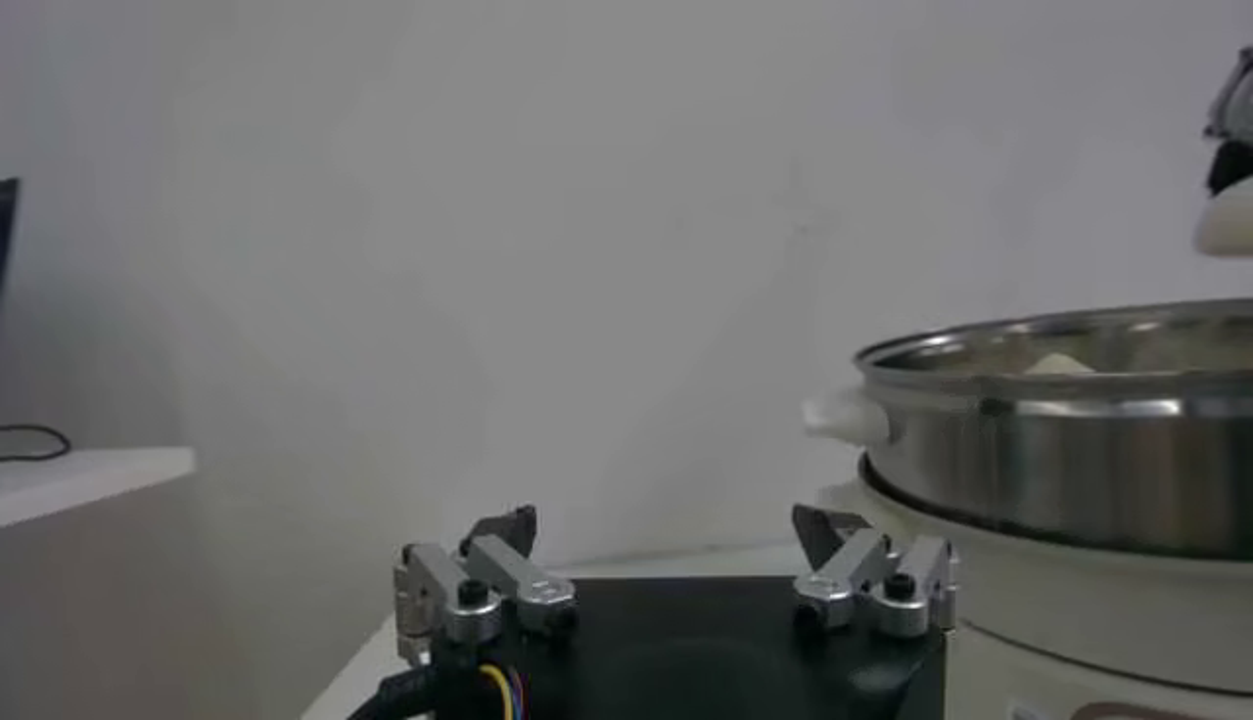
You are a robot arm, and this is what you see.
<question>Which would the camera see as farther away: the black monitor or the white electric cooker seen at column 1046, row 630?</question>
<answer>The black monitor lies farther out.</answer>
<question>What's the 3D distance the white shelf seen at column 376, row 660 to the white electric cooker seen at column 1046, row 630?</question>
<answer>Best guess: 0.500 meters.</answer>
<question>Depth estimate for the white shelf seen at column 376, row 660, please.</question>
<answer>It's roughly 0.546 meters from the lens.</answer>
